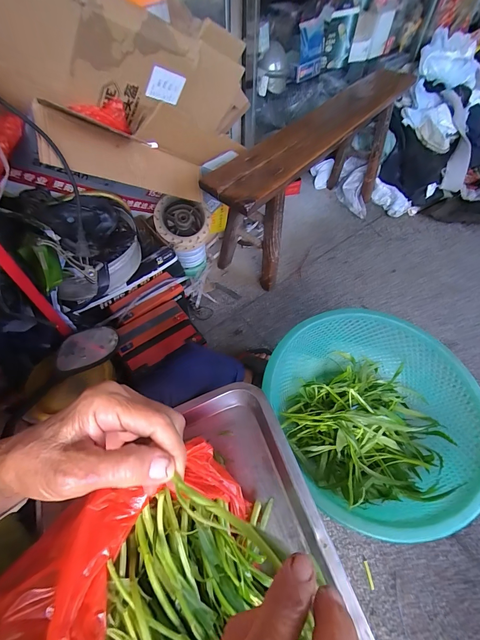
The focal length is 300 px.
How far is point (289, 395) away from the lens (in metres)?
0.600

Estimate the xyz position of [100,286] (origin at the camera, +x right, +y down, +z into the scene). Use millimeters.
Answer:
(-295, -71, 636)

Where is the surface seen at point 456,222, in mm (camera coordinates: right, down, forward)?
(858, -386, 1191)

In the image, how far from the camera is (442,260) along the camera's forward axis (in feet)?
3.600

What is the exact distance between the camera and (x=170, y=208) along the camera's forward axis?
33.71 inches

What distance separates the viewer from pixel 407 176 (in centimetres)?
122.5

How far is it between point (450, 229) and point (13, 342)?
57.50 inches

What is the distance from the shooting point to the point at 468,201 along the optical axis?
1.198 metres

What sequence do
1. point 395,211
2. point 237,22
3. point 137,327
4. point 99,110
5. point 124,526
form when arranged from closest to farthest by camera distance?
point 124,526, point 99,110, point 137,327, point 237,22, point 395,211

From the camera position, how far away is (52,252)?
0.590 m

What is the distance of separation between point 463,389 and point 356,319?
0.202 m

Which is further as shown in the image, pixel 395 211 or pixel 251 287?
pixel 395 211

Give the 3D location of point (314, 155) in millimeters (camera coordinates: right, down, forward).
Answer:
(184, -406, 742)

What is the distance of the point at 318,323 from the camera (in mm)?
563

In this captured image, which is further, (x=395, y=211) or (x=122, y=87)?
(x=395, y=211)

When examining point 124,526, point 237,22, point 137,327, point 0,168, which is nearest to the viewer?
point 124,526

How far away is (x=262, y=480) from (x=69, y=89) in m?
0.729

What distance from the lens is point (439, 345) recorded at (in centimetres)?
52.1

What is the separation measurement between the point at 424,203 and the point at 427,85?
1.435ft

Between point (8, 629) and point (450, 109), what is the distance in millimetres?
1681

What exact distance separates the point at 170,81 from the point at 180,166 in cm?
17.0

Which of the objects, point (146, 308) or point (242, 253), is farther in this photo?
point (242, 253)

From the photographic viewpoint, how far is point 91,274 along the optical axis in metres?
0.606
